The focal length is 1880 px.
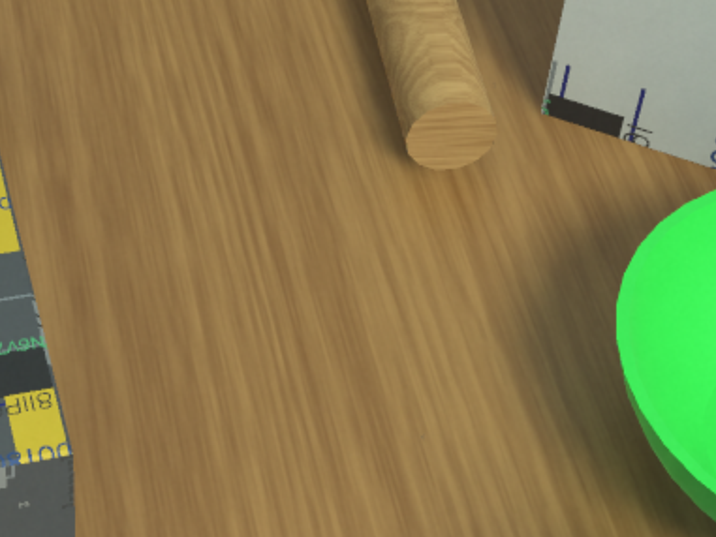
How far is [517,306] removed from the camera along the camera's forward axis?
1.568ft

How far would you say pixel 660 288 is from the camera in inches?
17.73

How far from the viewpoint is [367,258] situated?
485 millimetres

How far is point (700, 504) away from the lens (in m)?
0.408

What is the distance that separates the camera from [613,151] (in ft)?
1.708

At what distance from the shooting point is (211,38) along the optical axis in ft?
1.763

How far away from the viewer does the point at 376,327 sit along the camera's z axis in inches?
18.46

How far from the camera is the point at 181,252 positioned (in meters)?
0.480
